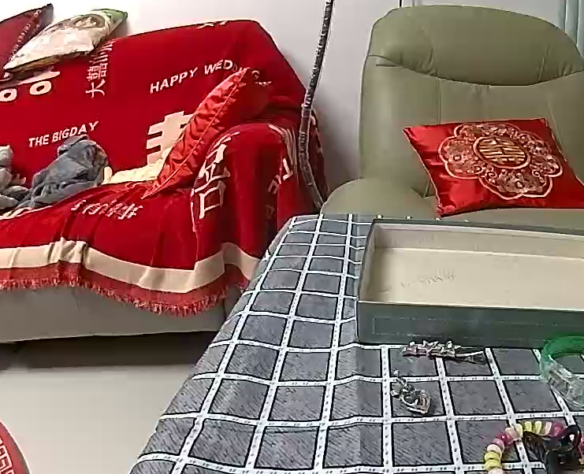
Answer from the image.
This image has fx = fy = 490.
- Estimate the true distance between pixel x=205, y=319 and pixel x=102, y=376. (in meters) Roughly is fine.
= 0.42
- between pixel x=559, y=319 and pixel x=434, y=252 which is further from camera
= pixel x=434, y=252
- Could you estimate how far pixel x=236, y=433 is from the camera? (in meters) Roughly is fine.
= 0.28
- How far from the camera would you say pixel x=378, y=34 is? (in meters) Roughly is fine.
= 1.44
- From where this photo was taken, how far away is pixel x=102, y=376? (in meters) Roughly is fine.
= 1.30
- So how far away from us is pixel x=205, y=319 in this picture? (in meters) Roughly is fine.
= 1.15
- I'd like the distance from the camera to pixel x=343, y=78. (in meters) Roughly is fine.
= 1.84
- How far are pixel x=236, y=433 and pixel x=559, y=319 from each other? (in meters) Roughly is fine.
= 0.25
